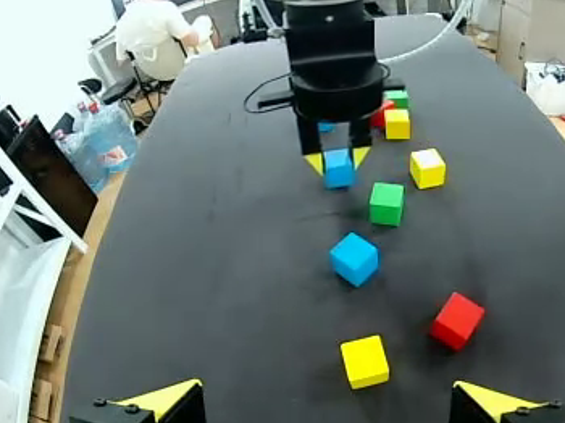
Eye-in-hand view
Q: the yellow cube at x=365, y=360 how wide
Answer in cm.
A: 3.2
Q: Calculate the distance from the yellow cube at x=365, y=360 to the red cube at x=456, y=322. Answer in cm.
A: 7.6
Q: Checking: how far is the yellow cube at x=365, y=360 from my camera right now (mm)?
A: 242
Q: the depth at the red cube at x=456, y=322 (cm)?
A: 24.6
